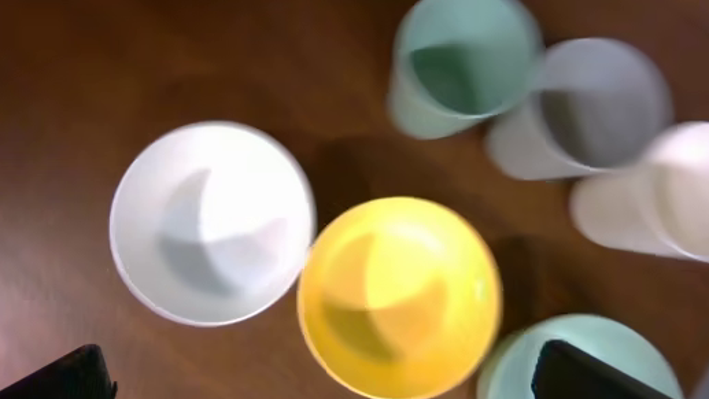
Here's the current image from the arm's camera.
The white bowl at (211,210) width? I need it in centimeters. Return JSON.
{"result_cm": 12.1}
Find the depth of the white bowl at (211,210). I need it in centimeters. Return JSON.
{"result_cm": 30.8}
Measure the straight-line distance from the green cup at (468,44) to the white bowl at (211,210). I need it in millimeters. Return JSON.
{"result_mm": 204}
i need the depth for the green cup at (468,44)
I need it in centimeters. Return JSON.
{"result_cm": 28.9}
